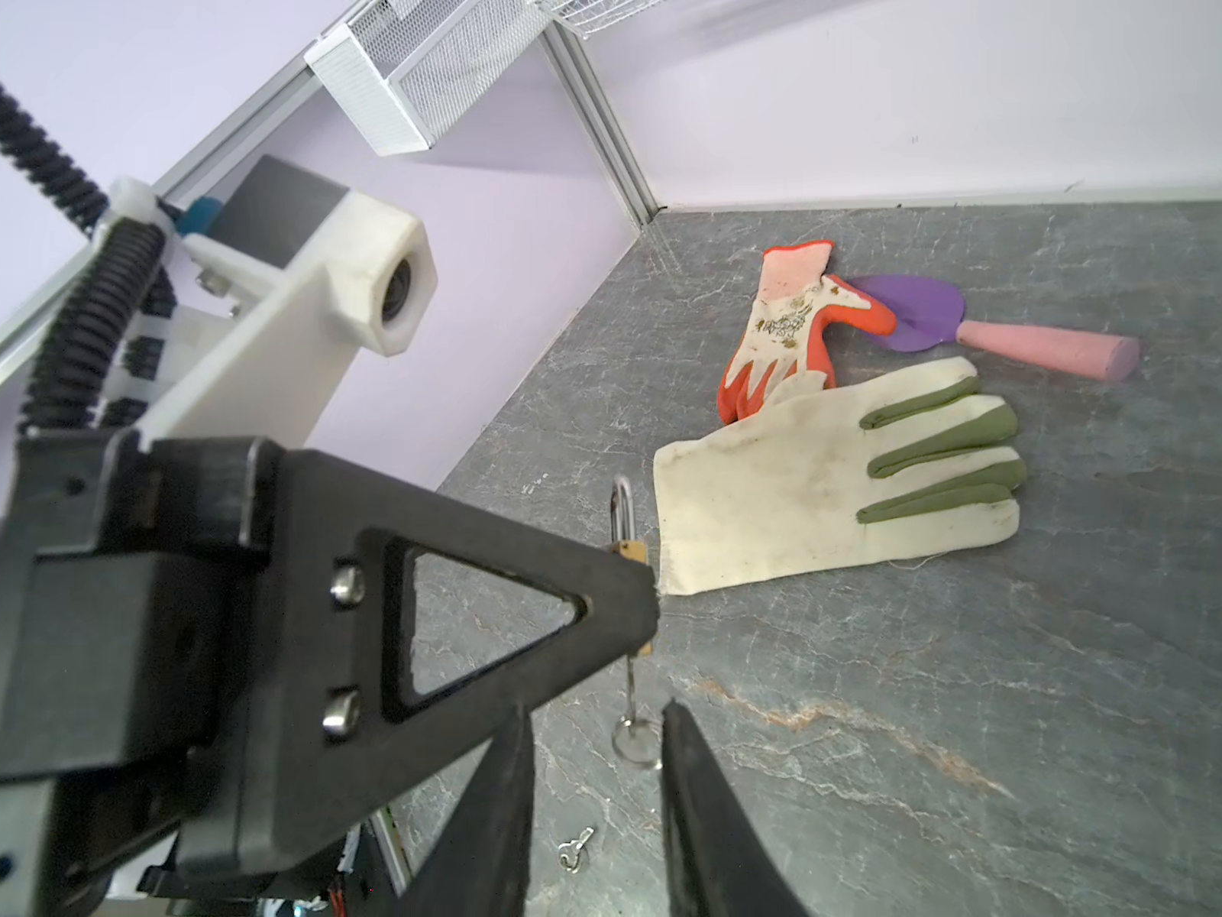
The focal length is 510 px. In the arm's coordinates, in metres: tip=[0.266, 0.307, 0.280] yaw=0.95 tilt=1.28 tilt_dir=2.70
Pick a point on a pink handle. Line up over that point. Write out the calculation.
Pink handle: at (1088, 354)
Where the gripper would land: (867, 875)
Offset right in the image ~ 0.212 m
Offset up in the image ~ 0.216 m
Image right, in the arm's axes = (cos(yaw), sin(yaw)) = (cos(0.95), sin(0.95)) = (0.582, 0.813)
Image up, in the arm's axes = (-sin(yaw), cos(yaw)) = (-0.813, 0.582)
Move = offset right * image right + offset up * image up = 0.212 * (0.582, 0.813) + 0.216 * (-0.813, 0.582) = (-0.052, 0.298) m
Target = tip + move = (0.266, 0.307) + (-0.052, 0.298) = (0.214, 0.605) m
Length of the move = sqrt((-0.052)**2 + 0.298**2) = 0.303 m
Lined up already (within 0.02 m)? 0.303 >= 0.02, so no
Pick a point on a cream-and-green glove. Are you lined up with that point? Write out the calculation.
Cream-and-green glove: at (870, 472)
Where the gripper would land: (867, 875)
Offset right in the image ~ 0.079 m
Offset up in the image ~ 0.206 m
Image right, in the arm's axes = (cos(yaw), sin(yaw)) = (cos(0.95), sin(0.95)) = (0.582, 0.813)
Image up, in the arm's axes = (-sin(yaw), cos(yaw)) = (-0.813, 0.582)
Move = offset right * image right + offset up * image up = 0.079 * (0.582, 0.813) + 0.206 * (-0.813, 0.582) = (-0.121, 0.184) m
Target = tip + move = (0.266, 0.307) + (-0.121, 0.184) = (0.145, 0.491) m
Length of the move = sqrt((-0.121)**2 + 0.184**2) = 0.220 m
Lined up (within 0.02 m)? 0.220 >= 0.02, so no
